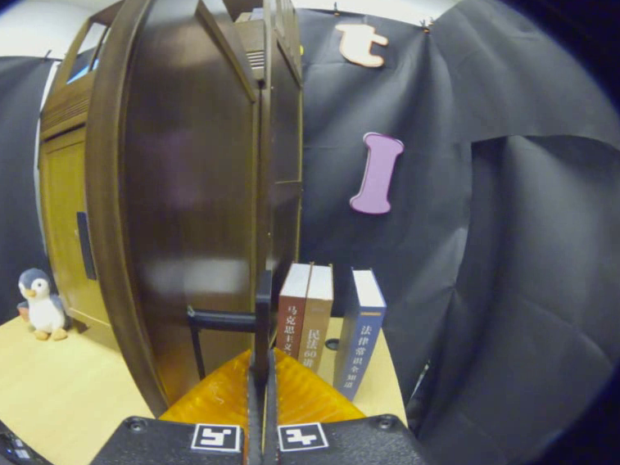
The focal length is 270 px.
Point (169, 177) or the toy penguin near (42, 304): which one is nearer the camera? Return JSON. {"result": "point (169, 177)"}
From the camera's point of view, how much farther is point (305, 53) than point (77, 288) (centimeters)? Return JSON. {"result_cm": 34.2}
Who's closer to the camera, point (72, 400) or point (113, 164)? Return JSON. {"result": "point (113, 164)"}
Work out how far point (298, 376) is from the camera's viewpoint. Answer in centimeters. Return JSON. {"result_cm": 10.6}
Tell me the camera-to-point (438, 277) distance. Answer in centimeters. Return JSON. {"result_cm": 90.1}
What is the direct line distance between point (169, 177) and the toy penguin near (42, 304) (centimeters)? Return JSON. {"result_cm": 74.3}
